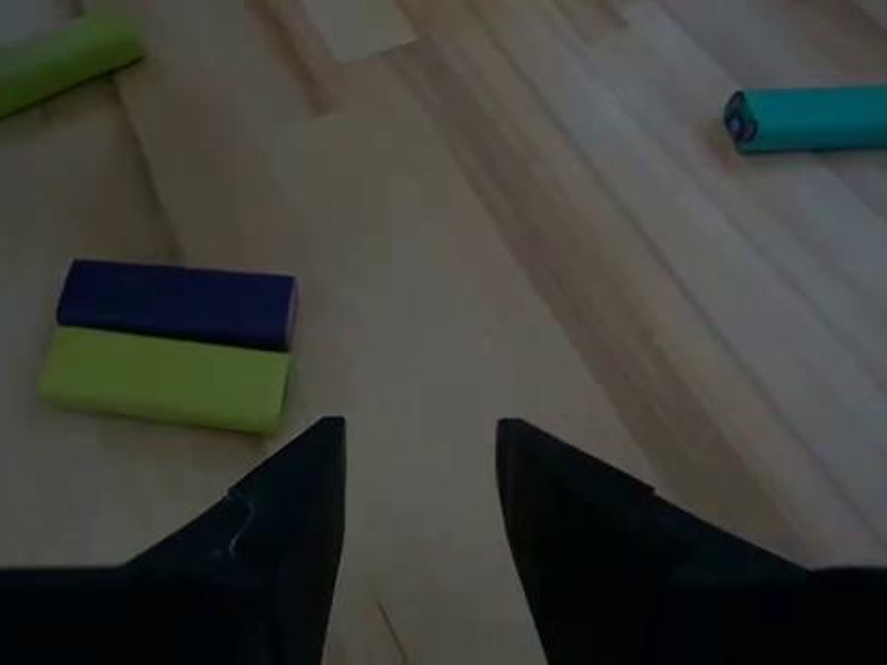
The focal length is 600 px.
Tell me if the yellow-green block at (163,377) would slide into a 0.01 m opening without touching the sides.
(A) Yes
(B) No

B

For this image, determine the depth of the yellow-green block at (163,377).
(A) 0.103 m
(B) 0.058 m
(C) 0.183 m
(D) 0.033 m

C

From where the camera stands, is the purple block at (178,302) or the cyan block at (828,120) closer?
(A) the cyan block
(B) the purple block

B

